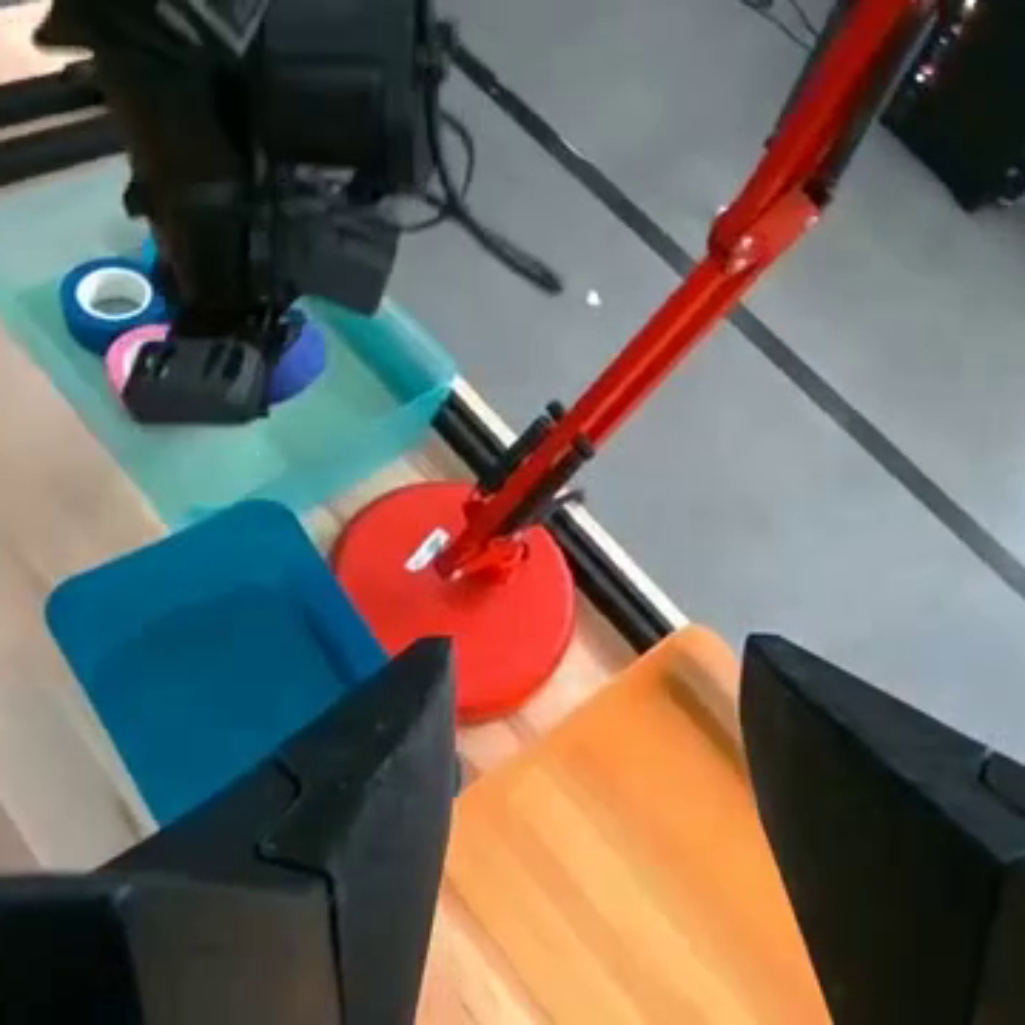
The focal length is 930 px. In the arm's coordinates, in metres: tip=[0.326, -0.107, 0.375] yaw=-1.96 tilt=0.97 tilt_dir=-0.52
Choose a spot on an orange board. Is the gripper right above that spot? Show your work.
Orange board: at (650, 827)
Going straight down, the gripper lands at: (386, 1022)
Offset right in the image ~ 0.136 m
Offset up in the image ~ 0.099 m
Image right, in the arm's axes = (cos(yaw), sin(yaw)) = (cos(-1.96), sin(-1.96)) = (-0.379, -0.925)
Image up, in the arm's axes = (-sin(yaw), cos(yaw)) = (0.925, -0.379)
Move = offset right * image right + offset up * image up = 0.136 * (-0.379, -0.925) + 0.099 * (0.925, -0.379) = (0.040, -0.163) m
New position = tip + move = (0.326, -0.107) + (0.040, -0.163) = (0.366, -0.270) m
Distance to move = sqrt(0.040**2 + (-0.163)**2) = 0.168 m
Lined up (within 0.02 m)? 0.168 >= 0.02, so no
